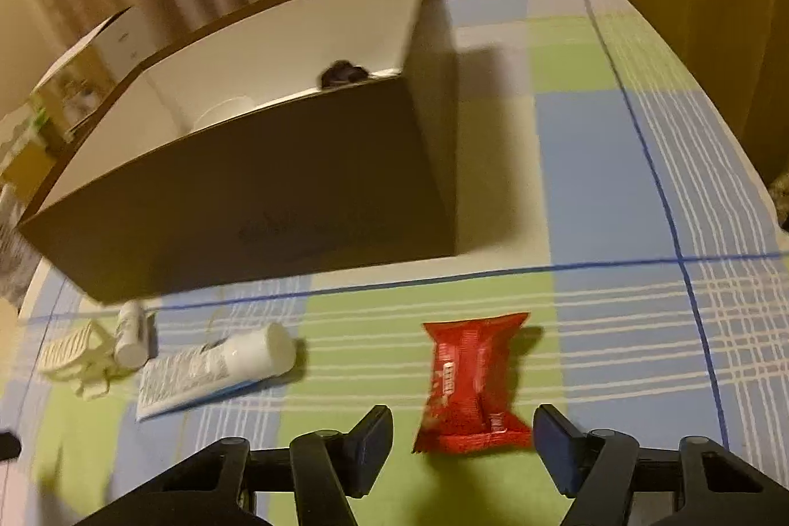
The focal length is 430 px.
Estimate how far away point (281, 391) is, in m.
0.22
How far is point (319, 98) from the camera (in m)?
0.15
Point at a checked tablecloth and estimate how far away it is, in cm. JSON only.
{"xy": [619, 190], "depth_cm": 24.9}
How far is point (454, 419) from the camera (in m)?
0.18
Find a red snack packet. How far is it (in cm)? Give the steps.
Pixel: (470, 385)
Edges: (469, 320), (472, 453)
Span in pixels = √((472 − 469)² + (453 − 320)²) = 133 px
True span ≈ 6.0 cm
Distance from the camera = focal length × true span / span in pixels = 430 × 6.0 / 133 = 19.4 cm
